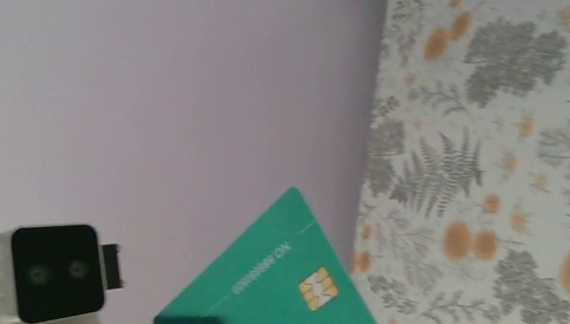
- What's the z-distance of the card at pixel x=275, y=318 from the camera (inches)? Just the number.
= 5.5
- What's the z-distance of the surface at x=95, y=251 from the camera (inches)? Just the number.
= 9.1
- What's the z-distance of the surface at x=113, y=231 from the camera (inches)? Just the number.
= 24.9
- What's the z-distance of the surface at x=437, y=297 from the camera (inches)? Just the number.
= 21.3
